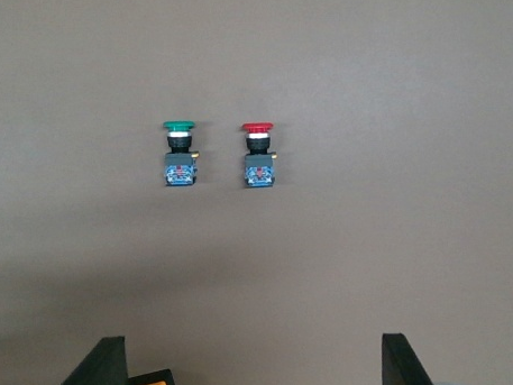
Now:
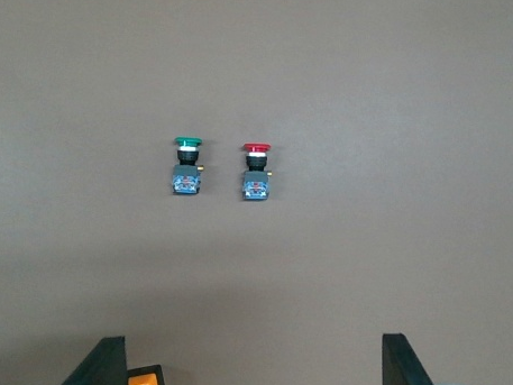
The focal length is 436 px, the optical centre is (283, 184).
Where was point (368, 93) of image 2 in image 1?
[382, 55]
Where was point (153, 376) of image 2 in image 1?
[162, 384]
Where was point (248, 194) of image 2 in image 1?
[251, 181]
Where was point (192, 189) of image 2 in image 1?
[187, 179]
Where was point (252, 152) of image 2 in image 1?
[252, 133]
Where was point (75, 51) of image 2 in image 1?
[39, 27]
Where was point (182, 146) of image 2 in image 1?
[172, 132]
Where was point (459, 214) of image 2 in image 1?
[491, 188]
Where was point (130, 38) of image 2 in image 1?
[101, 8]
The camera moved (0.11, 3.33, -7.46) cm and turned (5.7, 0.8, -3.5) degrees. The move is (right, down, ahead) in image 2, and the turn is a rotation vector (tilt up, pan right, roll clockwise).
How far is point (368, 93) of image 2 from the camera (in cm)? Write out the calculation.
Same point in image 1: (382, 55)
Lens distortion: small
With the camera's turn undone = (382, 55) rotated by (-5.7, -0.8, 3.5) degrees = (380, 107)
Disparity in y = 107 − 93 = 14 px
Pixels from centre = 107 − 184 = -77 px
Depth = (focal length × move down − pixels from centre × move ahead) / disparity = (436 × 3.33 − (-77) × (-7.46)) / 14 = (1451.88 − 574.42) / 14 = 877.46 / 14 = 62.7 cm
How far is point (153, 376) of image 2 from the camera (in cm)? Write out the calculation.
Same point in image 1: (162, 384)
Lens distortion: small
With the camera's turn undone = (162, 384) rotated by (-5.7, -0.8, 3.5) degrees = (135, 432)
Disparity in y = 432 − 376 = 56 px
Pixels from centre = 432 − 184 = 248 px
Depth = (focal length × move down − pixels from centre × move ahead) / disparity = (436 × 3.33 − 248 × (-7.46)) / 56 = (1451.88 − (-1850.08)) / 56 = 3301.96 / 56 = 59.0 cm
